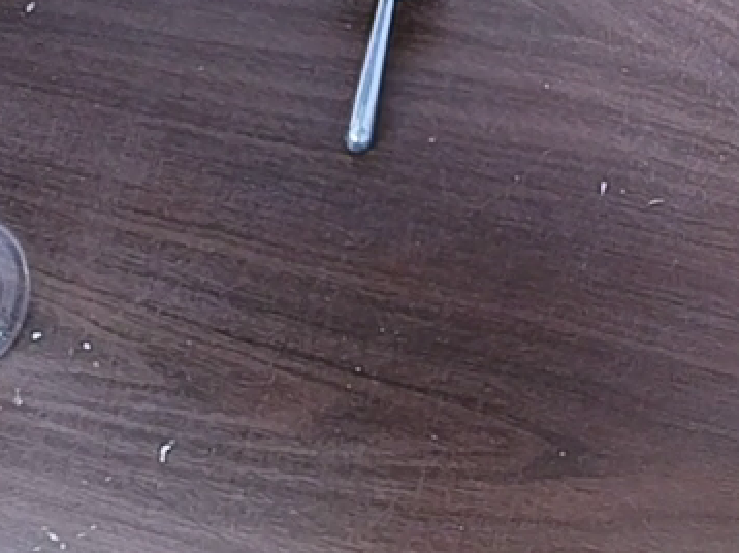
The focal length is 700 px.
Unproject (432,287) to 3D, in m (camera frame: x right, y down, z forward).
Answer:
(0.023, 0.004, 0.257)

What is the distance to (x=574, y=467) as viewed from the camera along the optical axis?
0.797 feet

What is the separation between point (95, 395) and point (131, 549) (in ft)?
0.189

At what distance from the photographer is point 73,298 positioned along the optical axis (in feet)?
0.823

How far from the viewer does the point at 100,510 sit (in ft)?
0.765

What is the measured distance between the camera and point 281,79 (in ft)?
0.903

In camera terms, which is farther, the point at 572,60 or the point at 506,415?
the point at 572,60

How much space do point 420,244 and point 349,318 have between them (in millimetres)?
38

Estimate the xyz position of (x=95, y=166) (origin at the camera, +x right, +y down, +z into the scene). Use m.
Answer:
(-0.110, -0.043, 0.264)

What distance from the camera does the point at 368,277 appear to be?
10.12 inches

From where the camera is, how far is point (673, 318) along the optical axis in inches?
10.13

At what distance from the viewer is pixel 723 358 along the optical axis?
0.254m

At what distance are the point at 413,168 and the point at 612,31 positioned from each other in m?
0.115

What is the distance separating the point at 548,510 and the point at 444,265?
0.099m

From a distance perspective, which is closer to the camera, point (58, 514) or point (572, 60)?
point (58, 514)

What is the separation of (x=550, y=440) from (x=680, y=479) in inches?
2.20

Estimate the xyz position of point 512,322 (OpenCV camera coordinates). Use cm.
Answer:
(5.3, 1.7, 25.5)

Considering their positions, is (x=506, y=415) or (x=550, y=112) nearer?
(x=506, y=415)

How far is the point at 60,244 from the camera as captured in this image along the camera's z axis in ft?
0.839

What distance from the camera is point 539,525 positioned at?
0.237 metres

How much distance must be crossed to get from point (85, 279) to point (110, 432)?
0.191 ft
